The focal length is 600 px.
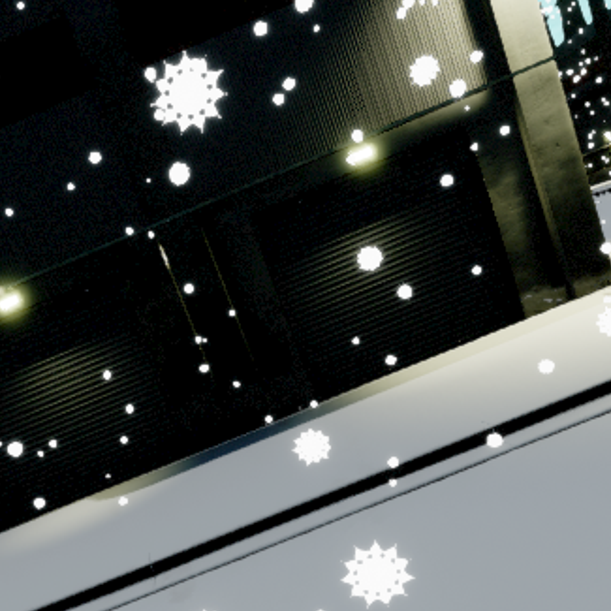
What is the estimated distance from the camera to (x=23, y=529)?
1149 cm

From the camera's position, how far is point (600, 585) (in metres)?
4.96

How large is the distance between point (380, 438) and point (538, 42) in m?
9.47

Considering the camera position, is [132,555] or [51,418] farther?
[51,418]

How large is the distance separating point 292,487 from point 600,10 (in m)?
11.2

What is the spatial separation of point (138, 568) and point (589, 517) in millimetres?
5315

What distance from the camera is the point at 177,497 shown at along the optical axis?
10.1 m

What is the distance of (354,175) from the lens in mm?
14426

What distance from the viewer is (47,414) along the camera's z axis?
499 inches

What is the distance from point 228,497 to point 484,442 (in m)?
3.81

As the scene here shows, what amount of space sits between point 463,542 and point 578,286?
9.87m

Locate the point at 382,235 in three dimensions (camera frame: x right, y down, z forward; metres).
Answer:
(1.53, -1.37, 14.44)

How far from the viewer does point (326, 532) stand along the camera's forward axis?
7.40 meters

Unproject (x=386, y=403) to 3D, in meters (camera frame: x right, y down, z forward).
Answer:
(1.42, 1.92, 11.58)

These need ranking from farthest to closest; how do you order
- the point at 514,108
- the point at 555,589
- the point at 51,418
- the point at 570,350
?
the point at 514,108 > the point at 51,418 > the point at 570,350 > the point at 555,589

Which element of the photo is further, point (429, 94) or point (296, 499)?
point (429, 94)

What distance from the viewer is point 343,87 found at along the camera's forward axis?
13956 mm

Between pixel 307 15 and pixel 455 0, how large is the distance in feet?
10.1

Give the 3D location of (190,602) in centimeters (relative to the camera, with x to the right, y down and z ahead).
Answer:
(-136, 357, 659)

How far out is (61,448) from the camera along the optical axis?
1270 cm

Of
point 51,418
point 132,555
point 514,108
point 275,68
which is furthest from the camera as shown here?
point 514,108

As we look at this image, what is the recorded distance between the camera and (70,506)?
12.0 meters
